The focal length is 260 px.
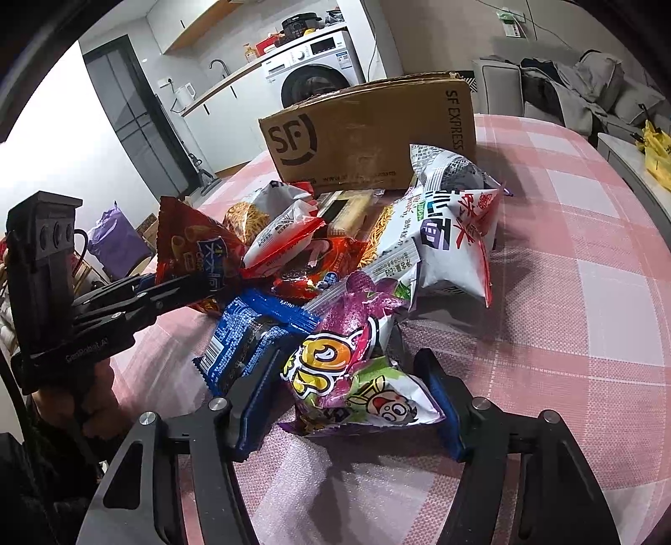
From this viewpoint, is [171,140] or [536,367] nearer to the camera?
[536,367]

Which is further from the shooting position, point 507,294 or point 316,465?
point 507,294

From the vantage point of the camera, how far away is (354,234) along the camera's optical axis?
0.233m

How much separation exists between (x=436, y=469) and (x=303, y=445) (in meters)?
0.073

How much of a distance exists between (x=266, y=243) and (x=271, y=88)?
2261 mm

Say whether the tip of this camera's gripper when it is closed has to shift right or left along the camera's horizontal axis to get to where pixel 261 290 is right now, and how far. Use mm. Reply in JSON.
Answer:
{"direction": "left", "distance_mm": 63}

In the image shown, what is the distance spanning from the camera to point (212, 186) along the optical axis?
2711mm

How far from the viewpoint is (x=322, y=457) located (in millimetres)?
117

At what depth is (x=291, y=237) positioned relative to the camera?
0.175 metres

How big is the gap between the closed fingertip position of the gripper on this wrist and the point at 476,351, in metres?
0.073

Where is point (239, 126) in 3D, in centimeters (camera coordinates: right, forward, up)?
(-115.9, 213.9, 172.5)

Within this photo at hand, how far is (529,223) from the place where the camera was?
0.183 meters

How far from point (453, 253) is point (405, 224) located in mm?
34

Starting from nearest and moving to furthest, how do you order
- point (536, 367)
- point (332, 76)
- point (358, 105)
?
1. point (536, 367)
2. point (358, 105)
3. point (332, 76)

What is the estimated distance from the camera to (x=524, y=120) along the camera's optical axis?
360mm

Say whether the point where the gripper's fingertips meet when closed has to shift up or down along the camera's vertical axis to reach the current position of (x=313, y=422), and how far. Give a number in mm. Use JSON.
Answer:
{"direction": "down", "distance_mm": 22}

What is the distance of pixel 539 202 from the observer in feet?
0.644

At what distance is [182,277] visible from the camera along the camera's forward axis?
0.162 m

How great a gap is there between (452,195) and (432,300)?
0.069 meters

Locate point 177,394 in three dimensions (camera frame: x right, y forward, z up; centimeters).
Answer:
(-14.8, 17.3, -9.0)

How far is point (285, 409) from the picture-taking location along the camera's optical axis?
0.143m

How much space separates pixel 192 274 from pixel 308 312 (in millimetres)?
97

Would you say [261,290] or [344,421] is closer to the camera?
[344,421]

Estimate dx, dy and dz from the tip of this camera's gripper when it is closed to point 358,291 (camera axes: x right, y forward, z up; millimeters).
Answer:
(4, 4, 36)

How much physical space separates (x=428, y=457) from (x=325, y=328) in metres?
0.085

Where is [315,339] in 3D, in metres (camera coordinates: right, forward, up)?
(-0.015, 0.118, -0.023)

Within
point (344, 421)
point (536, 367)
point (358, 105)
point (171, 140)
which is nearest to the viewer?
point (344, 421)
